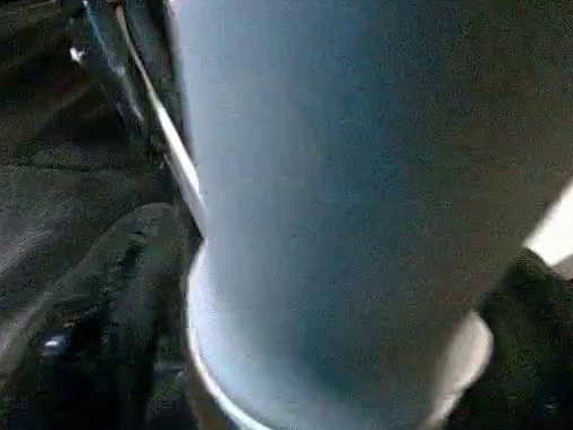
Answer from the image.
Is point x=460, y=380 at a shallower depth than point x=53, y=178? yes
